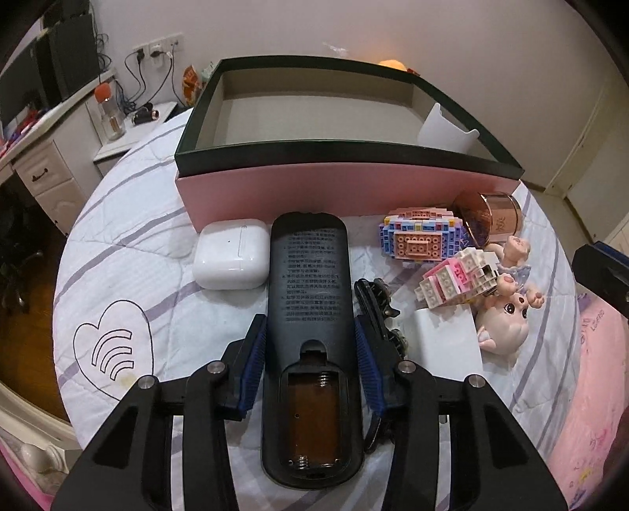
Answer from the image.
Estimate the distance from the camera to the point at 196,127. Roughly is fine.
~13 cm
Give me the depth of the point at 249,204. Roughly is fine.
~14 cm
Let me know the depth of the point at 144,215. Roughly is fine.
~15 cm
Determine the distance from the point at 249,204 to the point at 479,106. Roughly is fine.
~170 cm
Distance of the point at 433,252 from camera < 8 cm?
No
Distance from camera: which is greater, the point at 479,106 or the point at 370,170?
The point at 479,106
Estimate the camera's range to the point at 153,407. Roughly is fine.
~5 cm
